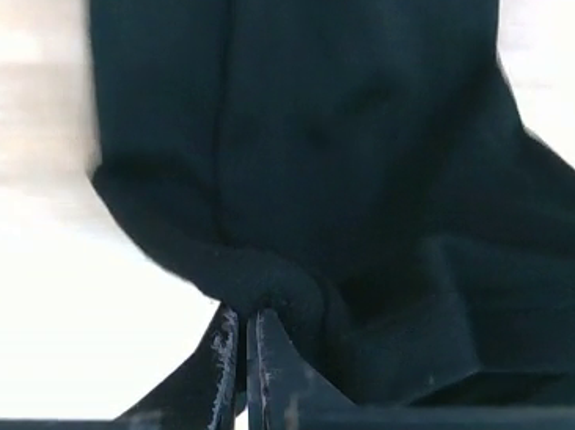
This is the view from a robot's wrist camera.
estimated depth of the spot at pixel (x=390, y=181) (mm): 247
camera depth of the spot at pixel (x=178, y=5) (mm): 207
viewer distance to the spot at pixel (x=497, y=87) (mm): 255
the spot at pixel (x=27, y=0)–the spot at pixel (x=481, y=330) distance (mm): 174
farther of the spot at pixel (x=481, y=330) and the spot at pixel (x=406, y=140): spot at pixel (x=406, y=140)
